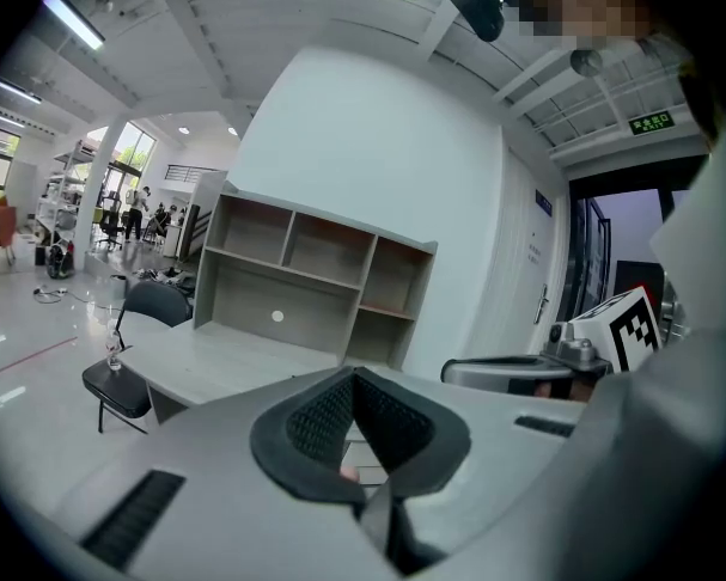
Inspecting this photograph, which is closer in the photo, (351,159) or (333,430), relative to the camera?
(333,430)

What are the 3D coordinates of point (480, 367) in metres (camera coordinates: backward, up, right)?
(-0.121, -0.060, 0.091)

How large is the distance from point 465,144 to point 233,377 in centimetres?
155.0

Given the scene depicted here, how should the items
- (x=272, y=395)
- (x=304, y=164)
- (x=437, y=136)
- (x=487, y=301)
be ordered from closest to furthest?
(x=272, y=395), (x=304, y=164), (x=437, y=136), (x=487, y=301)

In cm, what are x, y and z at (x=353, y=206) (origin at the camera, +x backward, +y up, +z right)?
(-73.8, 36.9, -4.0)

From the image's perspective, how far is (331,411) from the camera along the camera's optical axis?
82 mm

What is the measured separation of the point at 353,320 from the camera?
67.5cm

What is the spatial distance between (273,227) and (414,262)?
2.151 feet

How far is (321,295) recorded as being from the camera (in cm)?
76.9

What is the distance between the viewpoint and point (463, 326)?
3.140 feet

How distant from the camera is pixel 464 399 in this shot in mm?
68

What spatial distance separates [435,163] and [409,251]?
52.4 cm

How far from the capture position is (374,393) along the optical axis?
86 millimetres

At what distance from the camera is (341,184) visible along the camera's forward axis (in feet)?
2.34

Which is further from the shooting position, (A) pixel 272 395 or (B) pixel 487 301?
(B) pixel 487 301

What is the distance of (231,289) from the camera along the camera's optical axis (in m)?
0.68

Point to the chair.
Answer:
(122, 386)

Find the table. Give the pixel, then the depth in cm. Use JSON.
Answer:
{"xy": [223, 355], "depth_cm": 50.3}

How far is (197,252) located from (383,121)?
4582mm
